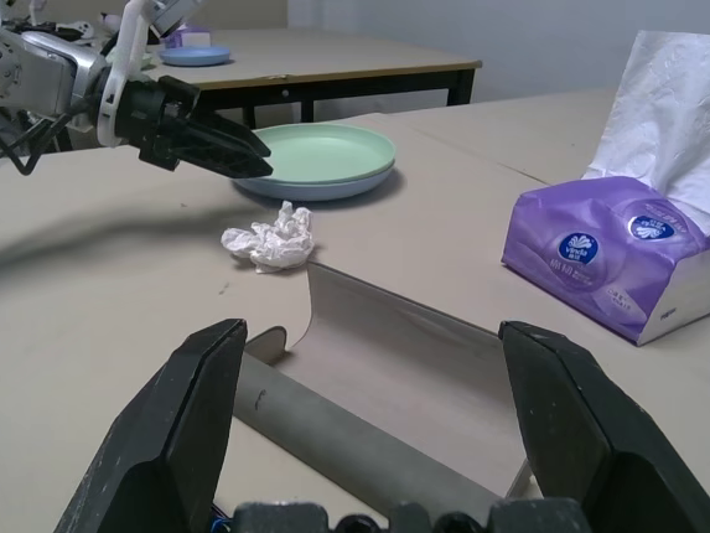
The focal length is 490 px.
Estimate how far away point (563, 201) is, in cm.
34.4
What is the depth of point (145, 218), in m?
0.457
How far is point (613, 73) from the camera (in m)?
1.413
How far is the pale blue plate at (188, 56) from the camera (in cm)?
127.8
